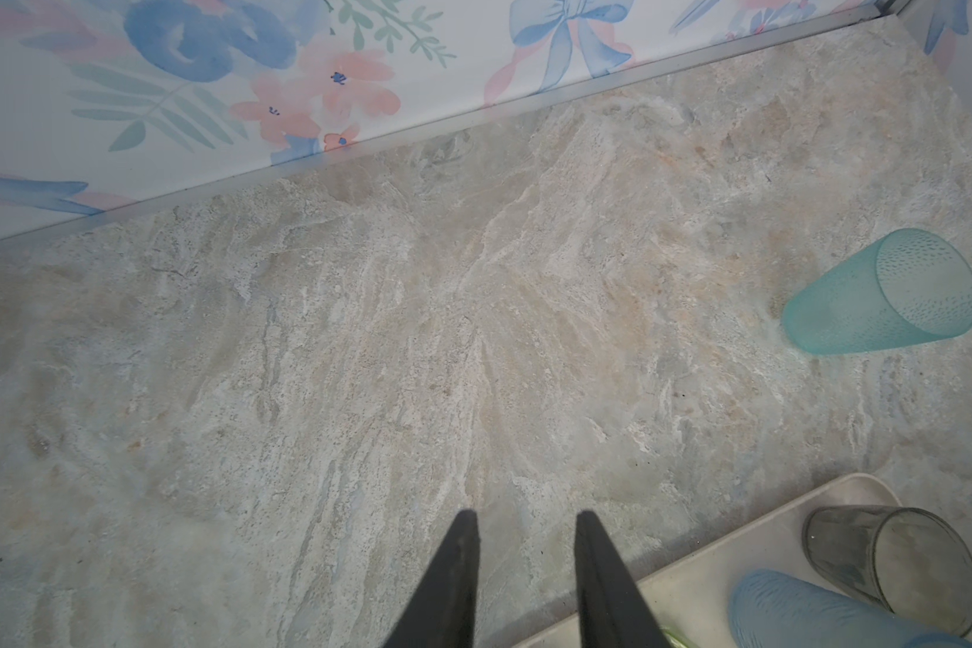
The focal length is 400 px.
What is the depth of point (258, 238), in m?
0.376
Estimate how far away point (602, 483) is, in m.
0.338
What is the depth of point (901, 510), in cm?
27.7
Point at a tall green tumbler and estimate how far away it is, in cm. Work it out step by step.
Pixel: (897, 297)
Endpoints: (868, 246), (888, 348)
Span in pixels = √((888 - 868)² + (348 - 246)²) = 104 px
True span ≈ 7.5 cm
Depth = focal length · true span / span in pixels = 400 · 7.5 / 104 = 28.8 cm
